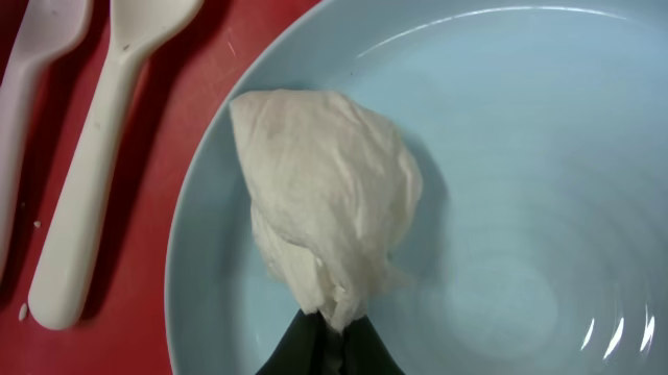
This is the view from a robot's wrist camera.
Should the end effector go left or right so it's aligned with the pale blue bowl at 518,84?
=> Easy: right.
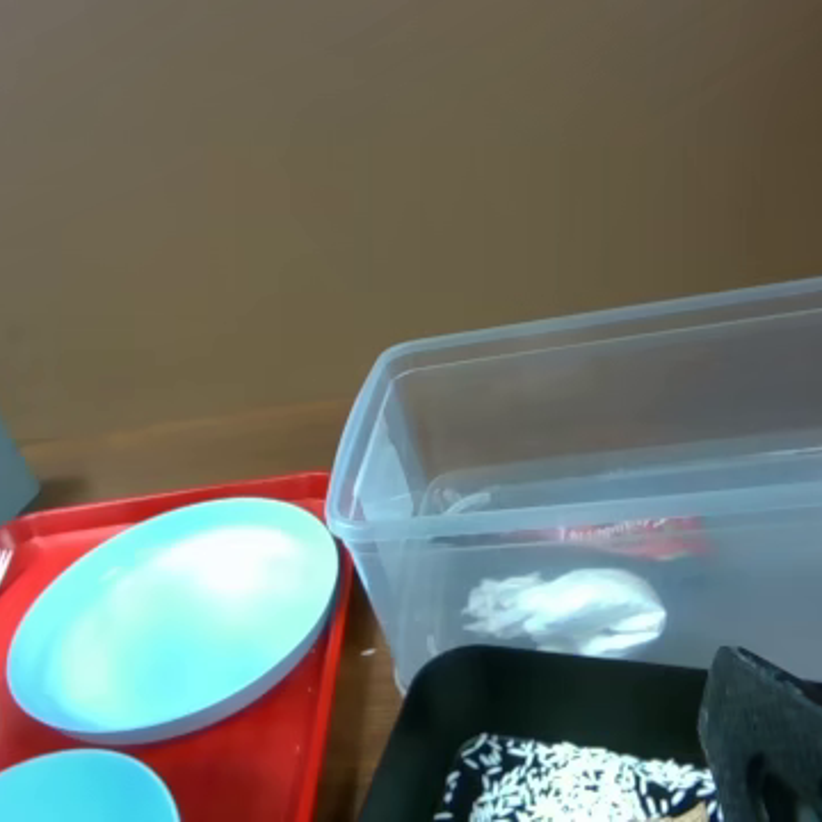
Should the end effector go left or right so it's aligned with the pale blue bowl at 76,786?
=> Easy: left.
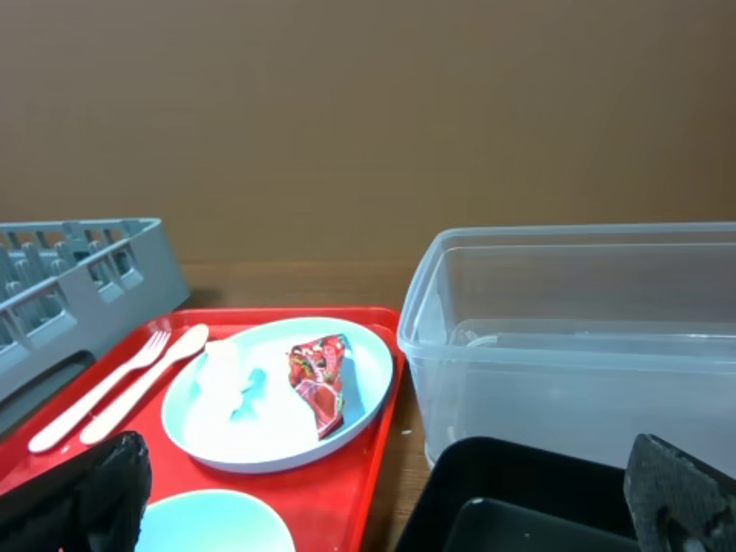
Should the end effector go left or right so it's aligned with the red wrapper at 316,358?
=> Easy: left.
